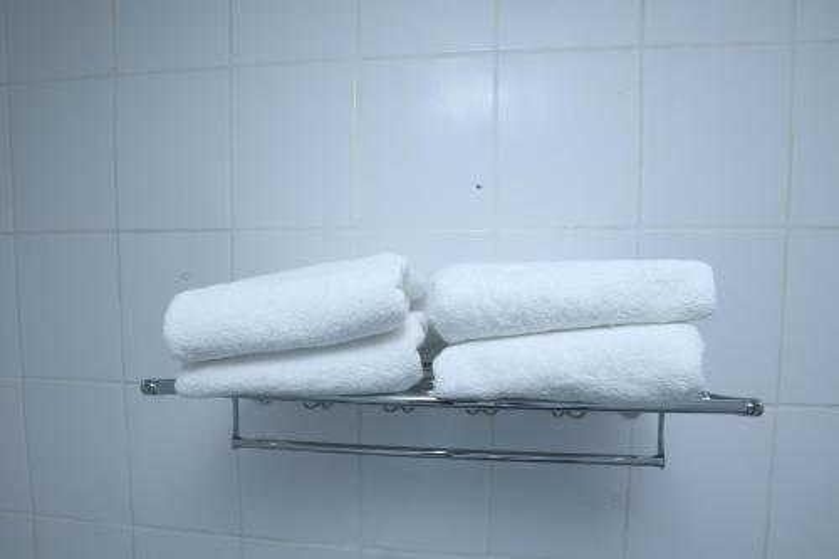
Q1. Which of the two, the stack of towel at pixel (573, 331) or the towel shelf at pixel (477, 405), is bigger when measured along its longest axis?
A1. the towel shelf

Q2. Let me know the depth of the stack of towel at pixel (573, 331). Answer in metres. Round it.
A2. 0.43 metres

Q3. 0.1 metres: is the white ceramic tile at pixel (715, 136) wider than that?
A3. yes

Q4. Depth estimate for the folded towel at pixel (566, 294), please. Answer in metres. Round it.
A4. 0.42 metres

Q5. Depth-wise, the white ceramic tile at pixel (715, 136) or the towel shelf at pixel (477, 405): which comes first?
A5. the towel shelf

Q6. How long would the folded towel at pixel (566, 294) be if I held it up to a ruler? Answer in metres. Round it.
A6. 0.26 metres

